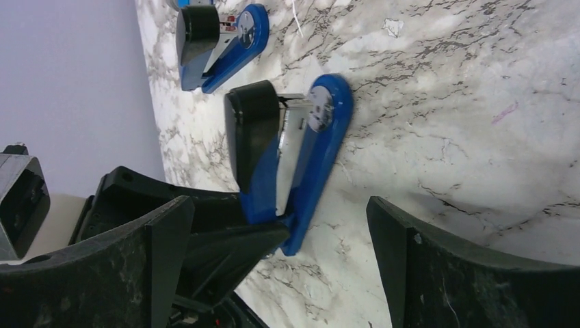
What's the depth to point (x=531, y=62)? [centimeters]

approx. 10.3 cm

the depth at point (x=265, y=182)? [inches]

approx. 7.2 in

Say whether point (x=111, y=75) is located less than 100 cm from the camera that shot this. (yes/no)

yes

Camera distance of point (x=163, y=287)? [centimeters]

approx. 11.3 cm

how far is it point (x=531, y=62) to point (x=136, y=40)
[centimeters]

approx. 73.0 cm

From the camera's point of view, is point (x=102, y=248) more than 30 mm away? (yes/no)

yes

